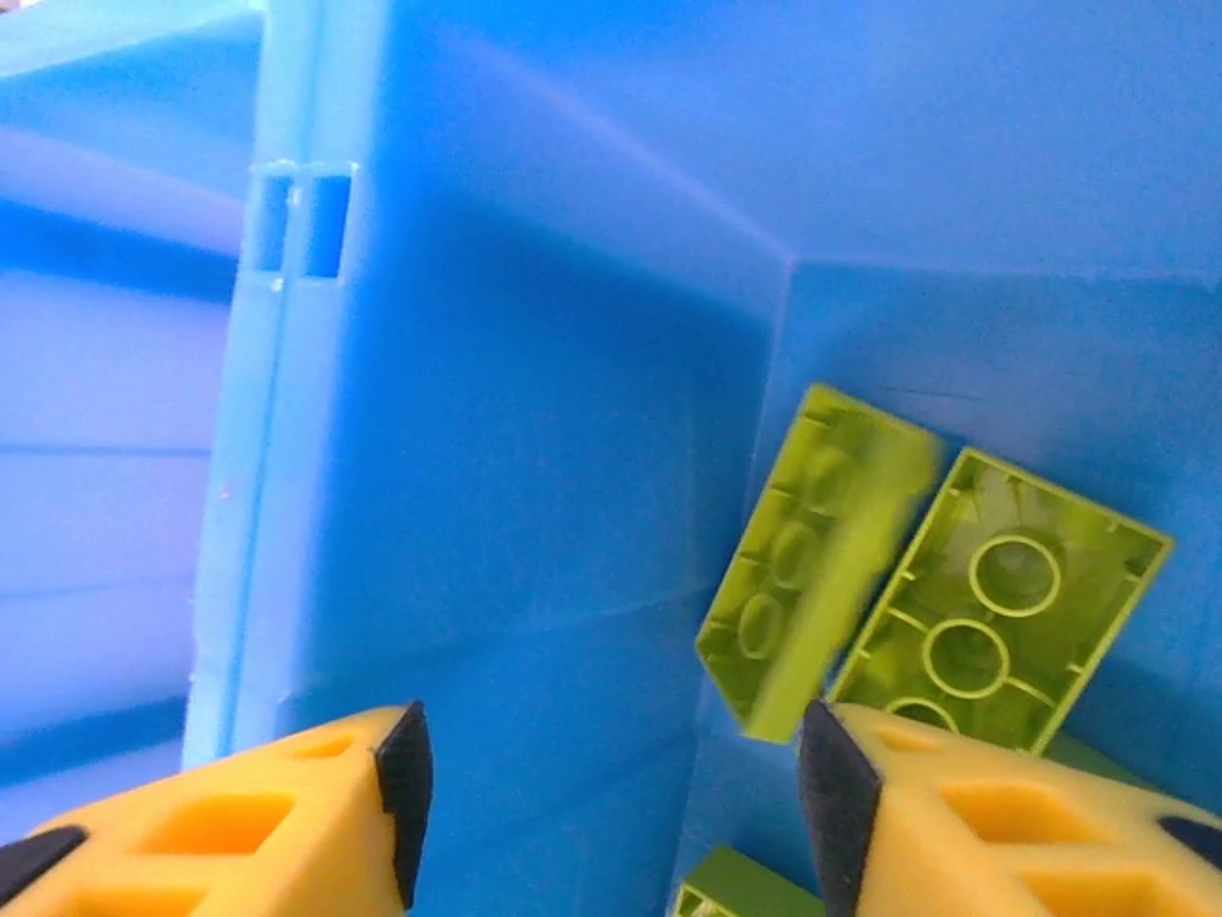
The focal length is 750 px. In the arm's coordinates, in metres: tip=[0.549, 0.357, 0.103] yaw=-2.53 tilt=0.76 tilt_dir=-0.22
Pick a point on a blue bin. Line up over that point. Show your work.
Blue bin: at (535, 384)
Spot straight below the gripper: (776, 665)
Gap right in the picture: about -0.017 m
Gap up in the picture: about 0.047 m
Picture right, in the arm's axes = (cos(yaw), sin(yaw)) = (cos(-2.53), sin(-2.53)) = (-0.819, -0.574)
Picture up, in the arm's axes = (-sin(yaw), cos(yaw)) = (0.574, -0.819)
Move = gap right * picture right + gap up * picture up = -0.017 * (-0.819, -0.574) + 0.047 * (0.574, -0.819) = (0.041, -0.029) m
Target = tip + move = (0.549, 0.357) + (0.041, -0.029) = (0.590, 0.328) m
Distance to move = sqrt(0.041^2 + (-0.029)^2) = 0.050 m
Lined up before the move (within 0.02 m)? 0.050 >= 0.02, so no
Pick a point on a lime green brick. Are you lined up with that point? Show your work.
Lime green brick: at (812, 564)
Spot straight below the gripper: (776, 665)
Gap right in the picture: about 0.006 m
Gap up in the picture: about 0.019 m
Picture right, in the arm's axes = (cos(yaw), sin(yaw)) = (cos(-2.53), sin(-2.53)) = (-0.819, -0.574)
Picture up, in the arm's axes = (-sin(yaw), cos(yaw)) = (0.574, -0.819)
Move = gap right * picture right + gap up * picture up = 0.006 * (-0.819, -0.574) + 0.019 * (0.574, -0.819) = (0.006, -0.019) m
Target = tip + move = (0.549, 0.357) + (0.006, -0.019) = (0.555, 0.338) m
Distance to move = sqrt(0.006^2 + (-0.019)^2) = 0.01992 m
Lined up (within 0.02 m)? 0.01992 < 0.02, so yes
